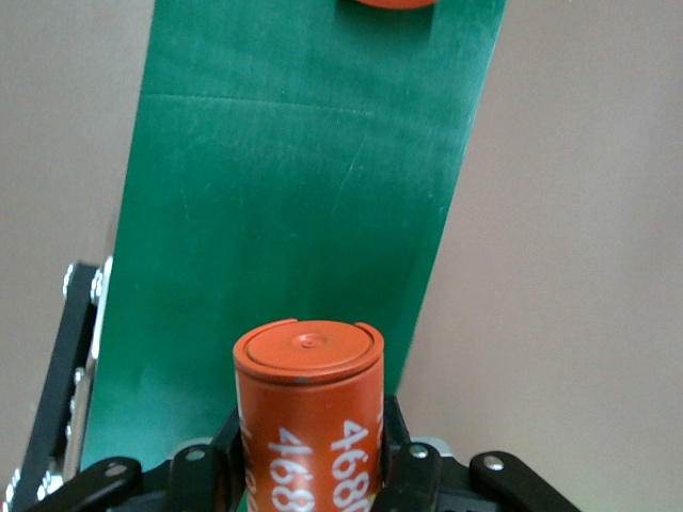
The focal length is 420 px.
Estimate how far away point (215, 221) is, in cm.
18.3
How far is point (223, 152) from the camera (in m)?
0.178
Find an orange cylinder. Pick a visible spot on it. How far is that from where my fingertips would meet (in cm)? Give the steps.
Where the fingertips would meet: pixel (318, 416), depth ≈ 16.4 cm
Orange cylinder: pixel (310, 376), depth ≈ 10.7 cm
Ahead = object depth - fingertip depth = 10.7 - 16.4 = -5.7 cm
Right of the fingertips ≈ 0.1 cm
Down from the fingertips ≈ -3.2 cm
Total distance = √(ahead² + right² + down²) = √((-5.7)² + 0.1² + (-3.2)²) = 6.5 cm
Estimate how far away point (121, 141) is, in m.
0.234
